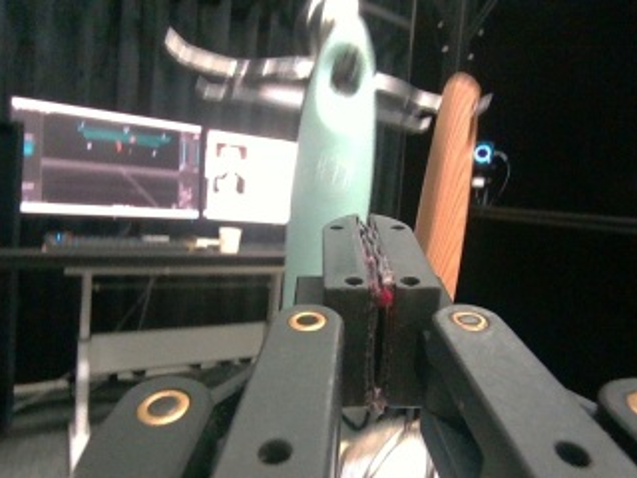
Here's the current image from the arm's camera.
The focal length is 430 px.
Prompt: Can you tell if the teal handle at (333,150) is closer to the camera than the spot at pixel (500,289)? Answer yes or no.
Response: yes

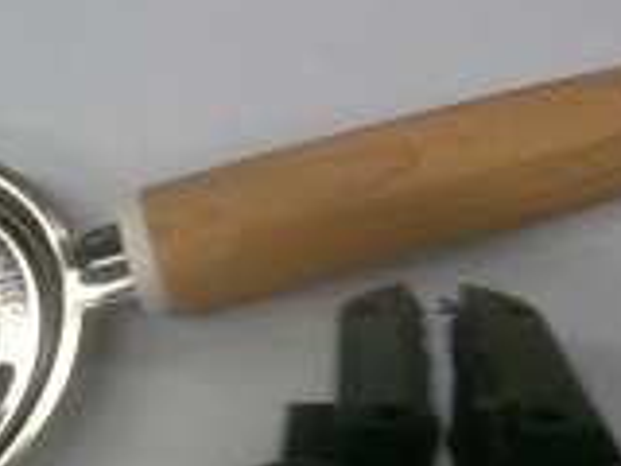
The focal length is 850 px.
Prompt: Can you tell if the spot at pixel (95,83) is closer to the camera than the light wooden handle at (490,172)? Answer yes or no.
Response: no

